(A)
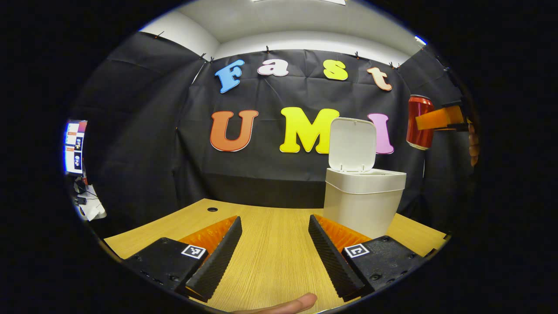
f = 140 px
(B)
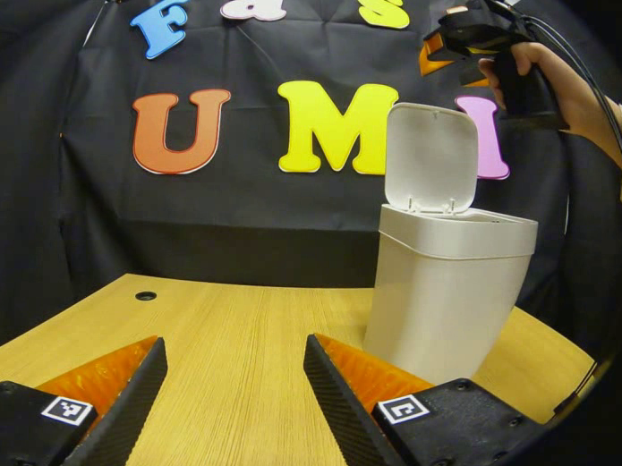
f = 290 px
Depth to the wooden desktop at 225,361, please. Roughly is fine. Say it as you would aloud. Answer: three hundred seventy-eight millimetres
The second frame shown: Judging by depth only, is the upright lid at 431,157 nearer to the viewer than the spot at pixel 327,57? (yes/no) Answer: yes
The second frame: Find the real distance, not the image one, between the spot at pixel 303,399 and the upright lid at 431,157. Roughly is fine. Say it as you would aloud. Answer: four hundred forty-five millimetres
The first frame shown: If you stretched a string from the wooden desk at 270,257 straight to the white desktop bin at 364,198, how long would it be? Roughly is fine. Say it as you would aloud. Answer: two hundred ninety-two millimetres
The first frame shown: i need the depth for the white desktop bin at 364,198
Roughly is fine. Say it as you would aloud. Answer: two hundred fifty-five millimetres
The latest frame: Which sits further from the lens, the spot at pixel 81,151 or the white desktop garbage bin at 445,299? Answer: the spot at pixel 81,151
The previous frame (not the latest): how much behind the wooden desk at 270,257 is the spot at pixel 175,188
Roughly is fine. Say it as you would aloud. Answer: three hundred ninety-two millimetres
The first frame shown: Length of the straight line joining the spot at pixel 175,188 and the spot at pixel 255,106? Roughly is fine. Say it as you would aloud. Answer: seven hundred fifty-four millimetres
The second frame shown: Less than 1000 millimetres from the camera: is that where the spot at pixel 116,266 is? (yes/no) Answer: yes
